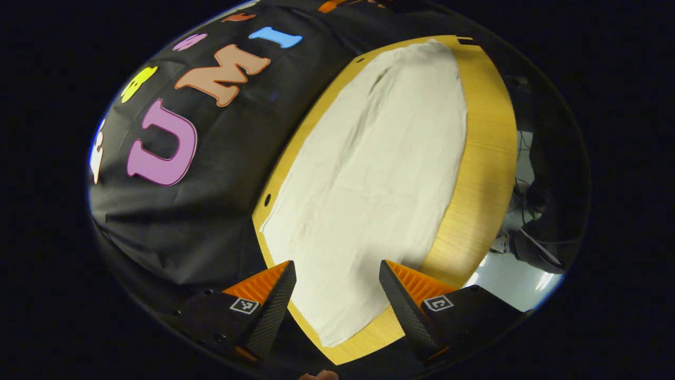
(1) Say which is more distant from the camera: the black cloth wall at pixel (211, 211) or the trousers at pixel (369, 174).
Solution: black cloth wall
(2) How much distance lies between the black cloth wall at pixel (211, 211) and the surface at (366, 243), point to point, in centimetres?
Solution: 57.0
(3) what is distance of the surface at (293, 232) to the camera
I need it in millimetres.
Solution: 339
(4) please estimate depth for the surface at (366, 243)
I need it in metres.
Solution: 0.205
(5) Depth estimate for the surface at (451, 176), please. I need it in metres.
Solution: 0.153
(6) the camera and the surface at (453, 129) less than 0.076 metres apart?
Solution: No
